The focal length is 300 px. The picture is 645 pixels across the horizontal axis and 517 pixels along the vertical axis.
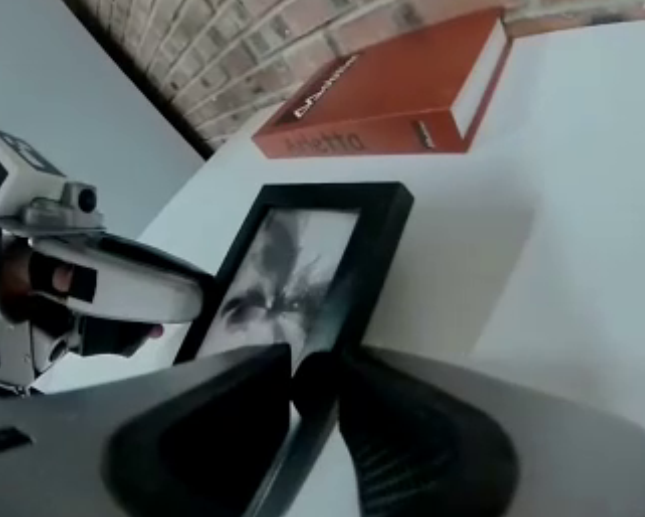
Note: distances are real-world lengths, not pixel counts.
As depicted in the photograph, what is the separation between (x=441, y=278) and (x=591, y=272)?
65 millimetres

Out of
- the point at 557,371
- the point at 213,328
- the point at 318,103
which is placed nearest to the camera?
the point at 557,371

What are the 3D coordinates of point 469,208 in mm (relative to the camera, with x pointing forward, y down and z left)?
(152, -25, -78)

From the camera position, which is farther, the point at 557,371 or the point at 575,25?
the point at 575,25

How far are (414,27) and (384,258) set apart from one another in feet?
0.95

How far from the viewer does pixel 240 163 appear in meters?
0.42

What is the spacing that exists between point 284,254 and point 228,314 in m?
0.05

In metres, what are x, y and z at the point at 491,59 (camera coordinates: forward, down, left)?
(0.179, -0.144, -0.128)

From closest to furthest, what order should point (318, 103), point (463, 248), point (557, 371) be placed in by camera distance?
point (557, 371) → point (463, 248) → point (318, 103)

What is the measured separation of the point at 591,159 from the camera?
0.386 feet

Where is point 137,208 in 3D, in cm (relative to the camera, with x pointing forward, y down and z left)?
(80.1, -13.1, 54.0)

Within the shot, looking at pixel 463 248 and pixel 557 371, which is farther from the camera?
pixel 463 248

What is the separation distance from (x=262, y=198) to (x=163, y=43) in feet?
2.25

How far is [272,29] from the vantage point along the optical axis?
37.1cm

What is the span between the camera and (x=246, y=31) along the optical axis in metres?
0.40

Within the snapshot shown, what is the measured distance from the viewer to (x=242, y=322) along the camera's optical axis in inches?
6.04

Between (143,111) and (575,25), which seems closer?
(575,25)

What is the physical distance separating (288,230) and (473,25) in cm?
23.9

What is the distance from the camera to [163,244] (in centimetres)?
40.6

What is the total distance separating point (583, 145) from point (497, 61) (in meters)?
0.11

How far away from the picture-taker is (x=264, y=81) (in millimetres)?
494

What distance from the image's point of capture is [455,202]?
0.16m

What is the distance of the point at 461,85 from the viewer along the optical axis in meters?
0.16
